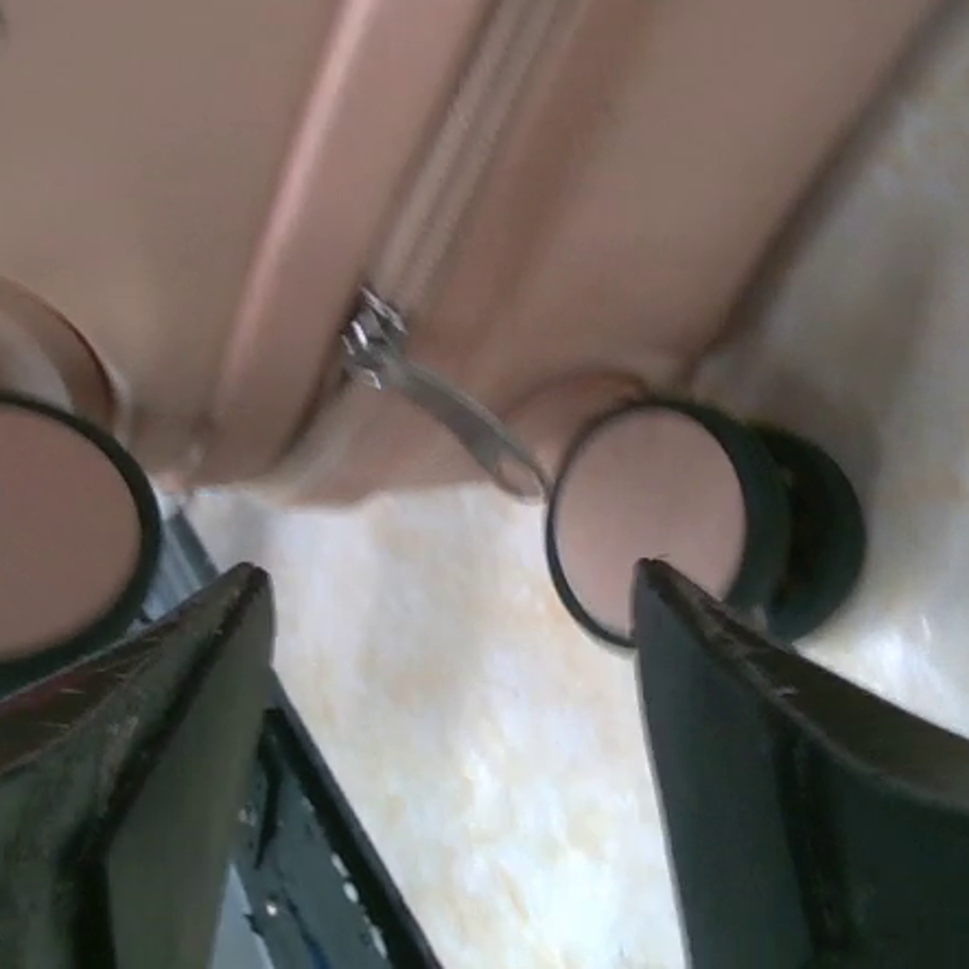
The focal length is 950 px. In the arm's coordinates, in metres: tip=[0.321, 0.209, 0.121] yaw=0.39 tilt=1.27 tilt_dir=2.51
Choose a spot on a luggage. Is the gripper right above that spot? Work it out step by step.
Luggage: at (318, 191)
Spot straight below the gripper: (883, 568)
Gap right in the picture ≈ 0.003 m
Gap up in the picture ≈ 0.057 m
Picture right, in the arm's axes = (cos(yaw), sin(yaw)) = (cos(0.39), sin(0.39)) = (0.925, 0.380)
Picture up, in the arm's axes = (-sin(yaw), cos(yaw)) = (-0.380, 0.925)
Move = gap right × picture right + gap up × picture up = 0.003 × (0.925, 0.380) + 0.057 × (-0.380, 0.925) = (-0.019, 0.054) m
Goal = tip + move = (0.321, 0.209) + (-0.019, 0.054) = (0.302, 0.263) m
Distance to move = √((-0.019)² + 0.054²) = 0.057 m
Lined up (within 0.02 m)? 0.057 ≥ 0.02, so no
